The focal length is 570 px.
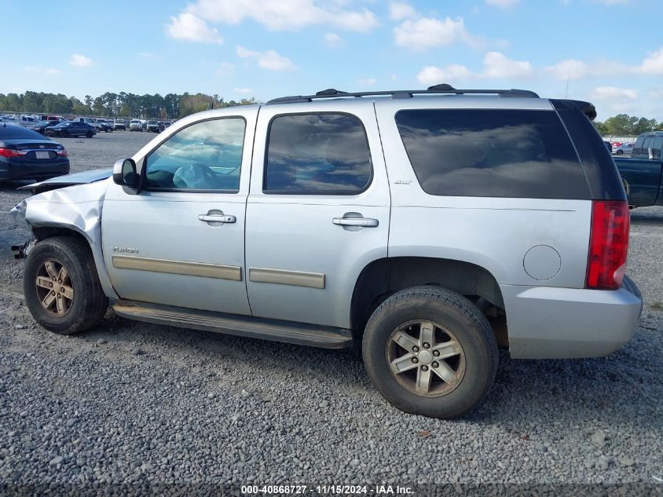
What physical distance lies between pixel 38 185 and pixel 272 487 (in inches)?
145

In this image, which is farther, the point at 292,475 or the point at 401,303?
the point at 401,303

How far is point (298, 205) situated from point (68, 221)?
6.55 feet

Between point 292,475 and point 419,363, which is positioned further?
point 419,363

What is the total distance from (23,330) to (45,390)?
4.24 ft

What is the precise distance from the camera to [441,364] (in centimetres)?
346

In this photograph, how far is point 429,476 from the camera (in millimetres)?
2932

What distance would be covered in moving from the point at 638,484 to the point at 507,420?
791mm

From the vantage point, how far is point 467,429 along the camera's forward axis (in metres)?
3.40

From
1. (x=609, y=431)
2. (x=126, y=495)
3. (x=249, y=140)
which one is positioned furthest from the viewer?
(x=249, y=140)

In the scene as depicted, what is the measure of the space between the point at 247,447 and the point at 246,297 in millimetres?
1124

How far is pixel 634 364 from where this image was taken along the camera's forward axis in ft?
14.1

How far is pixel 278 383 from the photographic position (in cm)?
395

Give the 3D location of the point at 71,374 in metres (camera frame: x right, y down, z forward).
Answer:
(-1.82, 0.88, 3.99)

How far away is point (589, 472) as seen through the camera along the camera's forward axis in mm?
2978

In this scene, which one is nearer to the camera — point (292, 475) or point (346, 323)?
point (292, 475)

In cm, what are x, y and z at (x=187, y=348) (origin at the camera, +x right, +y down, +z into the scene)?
(-115, 80, 455)

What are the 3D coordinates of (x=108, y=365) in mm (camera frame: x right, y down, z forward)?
(-1633, 855, 4167)

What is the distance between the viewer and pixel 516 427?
11.2 ft

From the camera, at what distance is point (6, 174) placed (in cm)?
1247

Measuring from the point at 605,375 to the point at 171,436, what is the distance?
3.03m

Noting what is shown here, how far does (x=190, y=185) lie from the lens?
4.21m

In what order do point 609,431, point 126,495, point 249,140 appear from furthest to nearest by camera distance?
1. point 249,140
2. point 609,431
3. point 126,495
